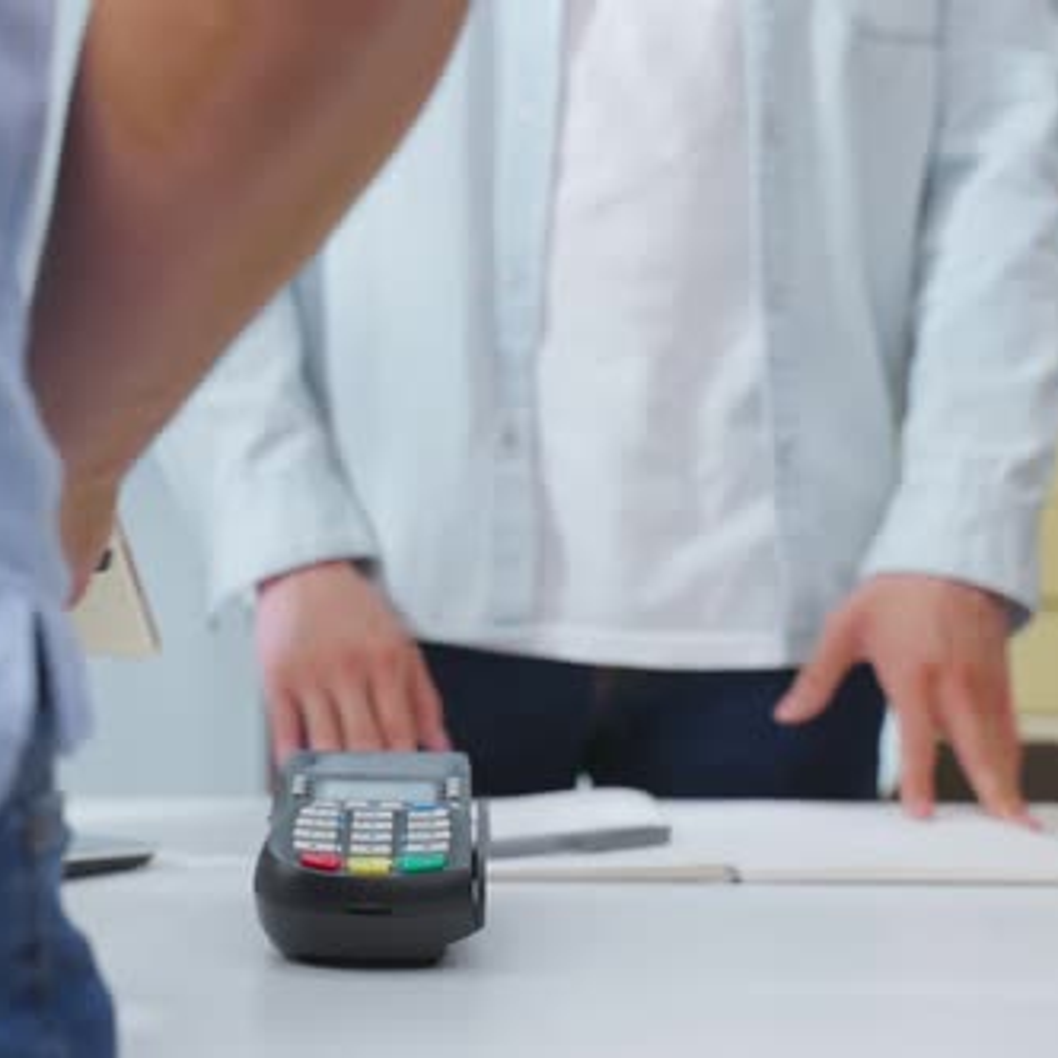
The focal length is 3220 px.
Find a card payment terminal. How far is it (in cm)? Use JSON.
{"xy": [371, 858], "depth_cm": 121.0}
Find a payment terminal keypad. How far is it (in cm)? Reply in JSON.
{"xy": [371, 836], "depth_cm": 122.6}
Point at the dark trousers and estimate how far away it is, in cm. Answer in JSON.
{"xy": [654, 731], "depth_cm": 168.9}
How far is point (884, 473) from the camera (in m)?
1.707
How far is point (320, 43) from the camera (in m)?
0.918
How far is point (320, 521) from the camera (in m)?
1.644
